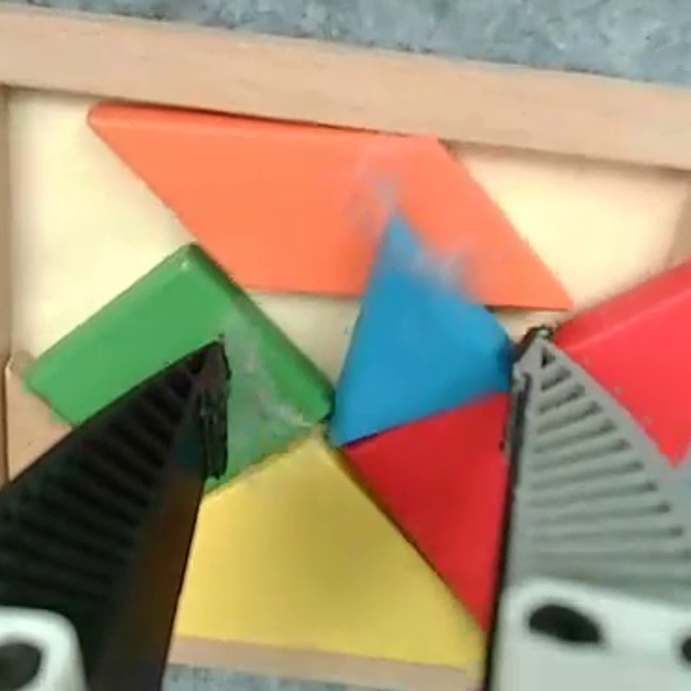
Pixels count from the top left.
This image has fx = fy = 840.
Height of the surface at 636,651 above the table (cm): 7.0
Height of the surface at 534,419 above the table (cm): 3.6
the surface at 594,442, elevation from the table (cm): 4.1
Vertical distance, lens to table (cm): 12.0
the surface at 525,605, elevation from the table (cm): 6.5
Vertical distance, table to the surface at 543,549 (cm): 5.7
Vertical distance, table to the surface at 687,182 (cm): 0.0
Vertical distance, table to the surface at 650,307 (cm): 1.6
